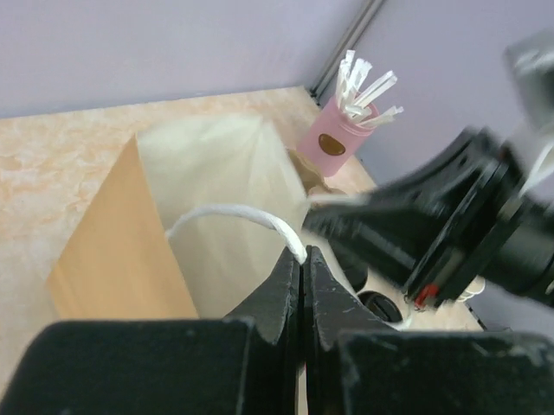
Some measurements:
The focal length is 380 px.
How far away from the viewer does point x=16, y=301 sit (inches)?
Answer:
Around 18.1 in
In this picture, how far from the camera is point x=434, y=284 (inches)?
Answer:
Around 8.5 in
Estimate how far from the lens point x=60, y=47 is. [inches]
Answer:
Around 21.2 in
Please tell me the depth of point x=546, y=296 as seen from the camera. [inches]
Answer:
Around 8.0 in
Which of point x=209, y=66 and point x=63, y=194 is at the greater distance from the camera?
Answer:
Point x=209, y=66
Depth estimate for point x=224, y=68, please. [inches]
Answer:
Around 29.6 in
